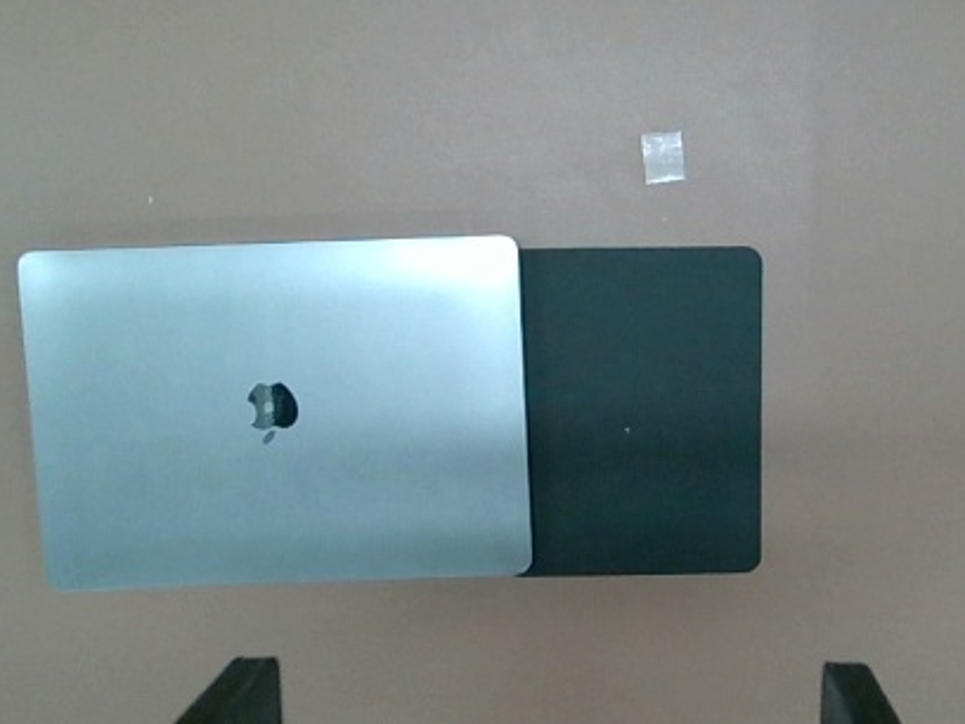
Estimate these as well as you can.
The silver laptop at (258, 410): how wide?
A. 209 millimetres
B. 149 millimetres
A.
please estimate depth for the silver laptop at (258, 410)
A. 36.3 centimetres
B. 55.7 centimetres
B.
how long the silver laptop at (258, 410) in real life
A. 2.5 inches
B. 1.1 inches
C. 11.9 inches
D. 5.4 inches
C.
